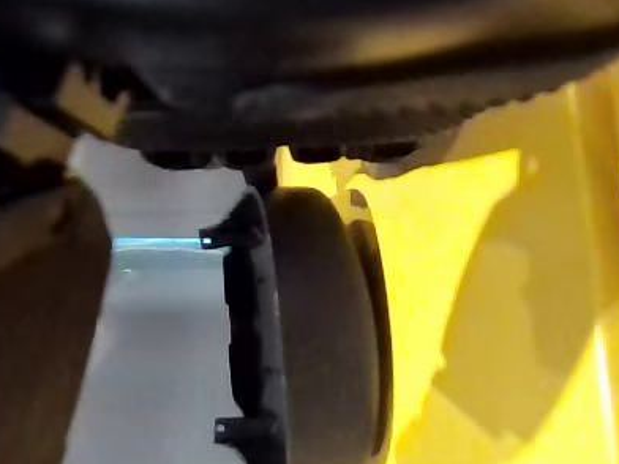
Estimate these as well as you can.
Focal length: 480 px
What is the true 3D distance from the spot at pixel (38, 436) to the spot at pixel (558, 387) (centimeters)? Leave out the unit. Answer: 10.5
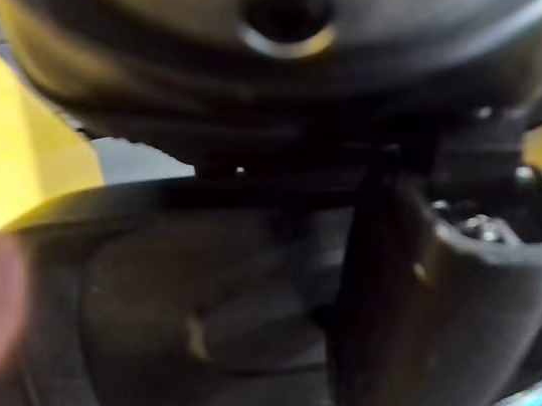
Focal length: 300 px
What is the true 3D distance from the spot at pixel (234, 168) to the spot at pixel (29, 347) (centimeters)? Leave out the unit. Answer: 5.8
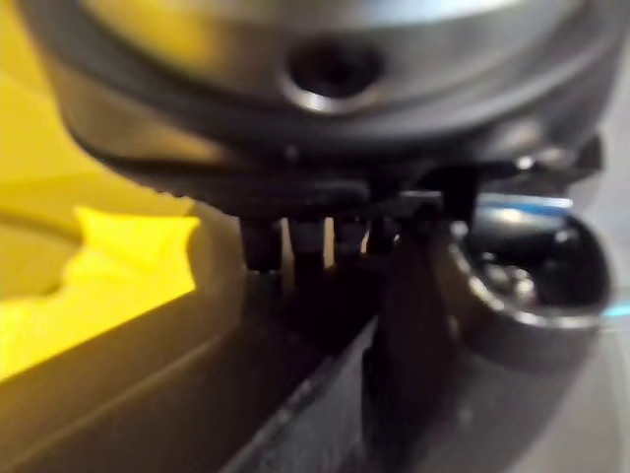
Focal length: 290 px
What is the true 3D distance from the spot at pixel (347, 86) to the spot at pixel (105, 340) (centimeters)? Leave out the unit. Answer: 9.9
